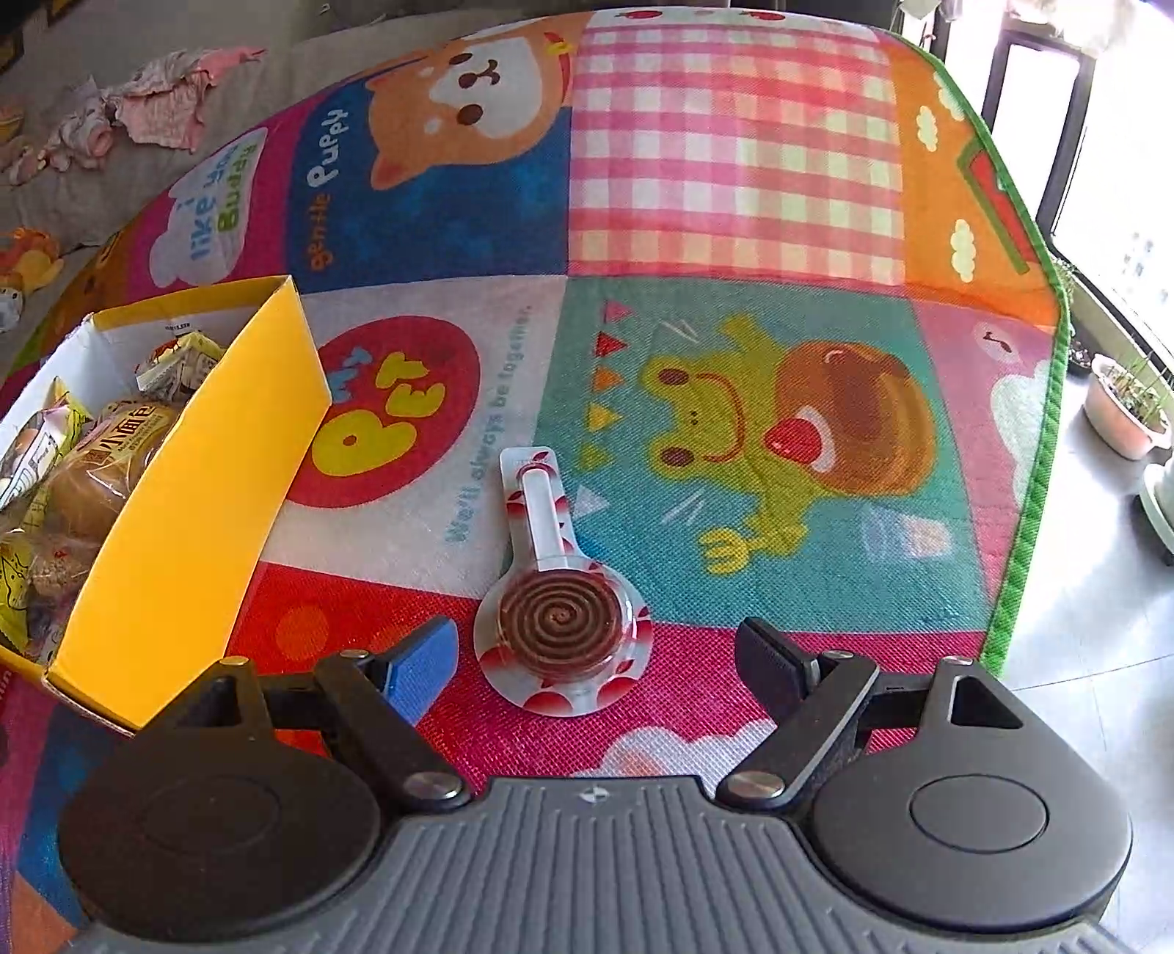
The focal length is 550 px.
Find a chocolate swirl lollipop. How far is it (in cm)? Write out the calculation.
Position in the image: (560, 621)
Endpoints: (498, 625), (622, 625)
Apparent span = 622 - 498 = 124 px
Real span: about 3.9 cm
Distance from the camera = focal length * real span / apparent span = 550 * 3.9 / 124 = 17.3 cm
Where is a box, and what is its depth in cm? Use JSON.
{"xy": [161, 597], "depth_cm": 13.5}
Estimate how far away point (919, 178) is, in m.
0.25
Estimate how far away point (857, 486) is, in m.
0.22
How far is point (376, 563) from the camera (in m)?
0.20
